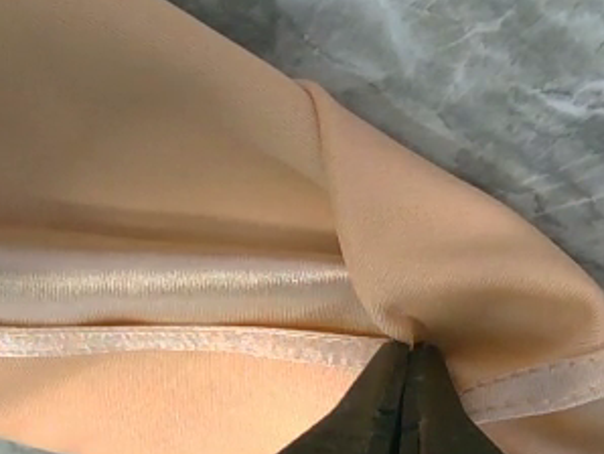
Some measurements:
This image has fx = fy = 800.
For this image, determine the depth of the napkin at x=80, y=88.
14.8 centimeters
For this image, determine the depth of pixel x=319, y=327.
14.9 centimeters
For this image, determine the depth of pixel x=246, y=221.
14.9 centimeters
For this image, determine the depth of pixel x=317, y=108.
13.5 centimeters
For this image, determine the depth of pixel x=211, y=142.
14.5 centimeters
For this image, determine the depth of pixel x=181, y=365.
16.0 centimeters
